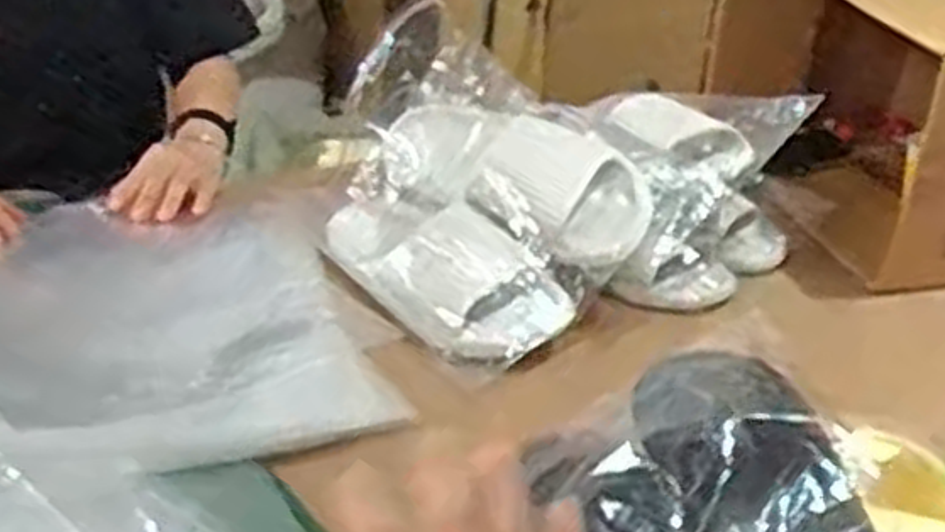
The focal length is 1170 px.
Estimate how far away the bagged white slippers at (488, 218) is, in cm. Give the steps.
Endpoints: (590, 134), (423, 343)
Actual size ≈ 24.1 cm
Size in pixels = √((590 - 423)² + (343 - 134)²) = 268 px
Distance from the camera = focal length × actual size / size in pixels = 1170 × 24.1 / 268 = 105.2 cm
